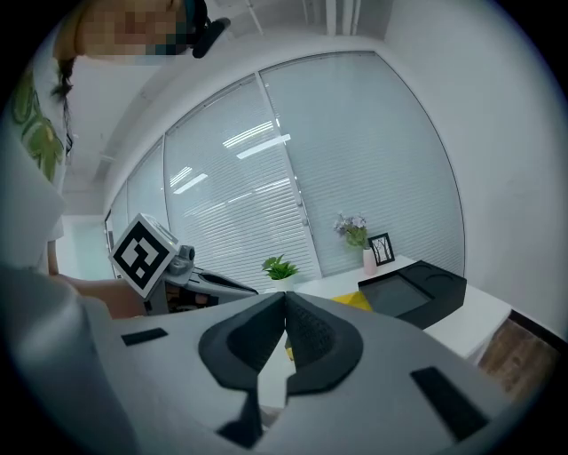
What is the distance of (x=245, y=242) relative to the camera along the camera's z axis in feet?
2.631

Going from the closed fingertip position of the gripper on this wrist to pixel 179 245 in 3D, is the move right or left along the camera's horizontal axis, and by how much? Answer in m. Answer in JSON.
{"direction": "left", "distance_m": 0.128}

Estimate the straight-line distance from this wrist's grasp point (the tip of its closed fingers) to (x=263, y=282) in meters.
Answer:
0.745

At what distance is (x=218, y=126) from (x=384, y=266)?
1.446 metres

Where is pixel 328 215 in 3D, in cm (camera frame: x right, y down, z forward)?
(23.5, -5.6, 69.5)

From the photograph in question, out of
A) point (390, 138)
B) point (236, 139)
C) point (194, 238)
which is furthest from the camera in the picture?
point (194, 238)

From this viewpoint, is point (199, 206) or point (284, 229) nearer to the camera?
point (284, 229)

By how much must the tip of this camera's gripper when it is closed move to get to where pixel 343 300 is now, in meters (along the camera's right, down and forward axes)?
(0.205, 0.202, 0.294)

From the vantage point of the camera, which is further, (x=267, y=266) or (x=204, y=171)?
(x=204, y=171)

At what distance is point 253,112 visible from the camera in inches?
30.96

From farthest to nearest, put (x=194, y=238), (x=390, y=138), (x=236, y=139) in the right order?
1. (x=194, y=238)
2. (x=236, y=139)
3. (x=390, y=138)

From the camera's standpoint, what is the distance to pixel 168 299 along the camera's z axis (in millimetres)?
112

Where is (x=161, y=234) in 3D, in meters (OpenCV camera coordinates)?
(-0.133, 0.009, 0.114)

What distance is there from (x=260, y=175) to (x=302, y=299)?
2.596 feet

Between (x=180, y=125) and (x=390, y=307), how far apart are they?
76.30 inches

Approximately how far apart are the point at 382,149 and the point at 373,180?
211 mm

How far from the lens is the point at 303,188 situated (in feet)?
2.360

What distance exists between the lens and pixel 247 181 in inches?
31.29

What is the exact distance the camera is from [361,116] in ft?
2.055

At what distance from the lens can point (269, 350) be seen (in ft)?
0.257

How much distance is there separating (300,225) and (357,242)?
0.305 metres

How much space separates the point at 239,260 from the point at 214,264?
0.214 meters

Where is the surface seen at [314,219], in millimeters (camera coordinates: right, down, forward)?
(161, -37, 711)

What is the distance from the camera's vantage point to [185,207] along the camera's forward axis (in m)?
0.917

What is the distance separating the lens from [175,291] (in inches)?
4.63

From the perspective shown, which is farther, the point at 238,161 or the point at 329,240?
the point at 238,161

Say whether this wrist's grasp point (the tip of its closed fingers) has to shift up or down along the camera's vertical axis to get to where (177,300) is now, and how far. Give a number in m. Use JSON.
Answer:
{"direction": "down", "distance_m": 0.034}
